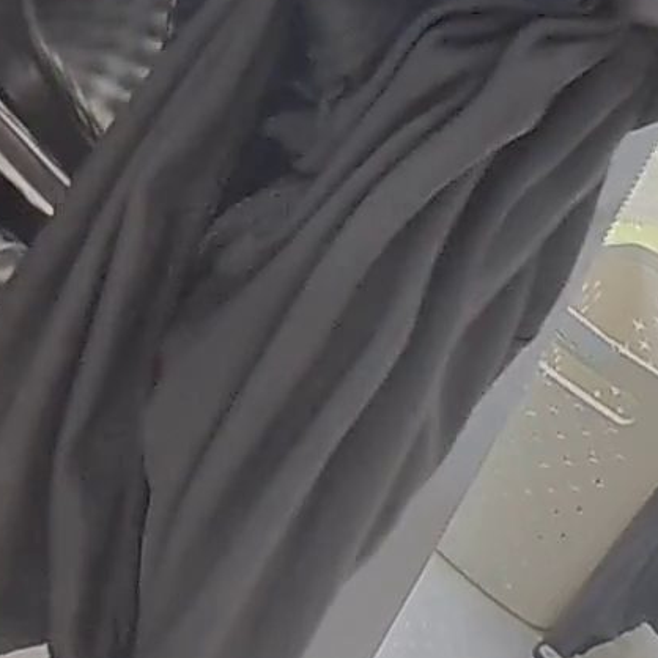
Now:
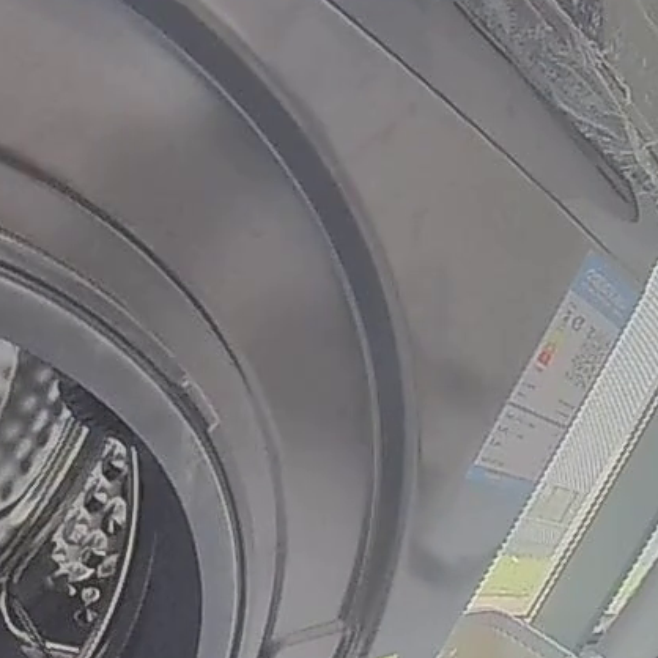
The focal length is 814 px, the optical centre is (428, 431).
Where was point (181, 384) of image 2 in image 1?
out of view
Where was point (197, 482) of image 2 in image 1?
hidden
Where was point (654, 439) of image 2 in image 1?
out of view
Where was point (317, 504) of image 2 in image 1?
hidden
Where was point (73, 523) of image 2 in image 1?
hidden
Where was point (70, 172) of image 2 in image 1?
out of view
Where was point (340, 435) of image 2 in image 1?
out of view
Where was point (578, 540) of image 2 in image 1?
out of view
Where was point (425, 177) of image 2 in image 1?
out of view
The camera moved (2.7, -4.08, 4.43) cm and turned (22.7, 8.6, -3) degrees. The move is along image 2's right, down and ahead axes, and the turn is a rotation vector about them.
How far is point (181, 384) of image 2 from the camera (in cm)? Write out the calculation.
Same point in image 1: out of view, so can't triangulate
Depth by eye ≈ 22.4 cm
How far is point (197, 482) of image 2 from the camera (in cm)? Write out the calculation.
Same point in image 1: hidden, so can't triangulate
Depth by eye ≈ 24.3 cm
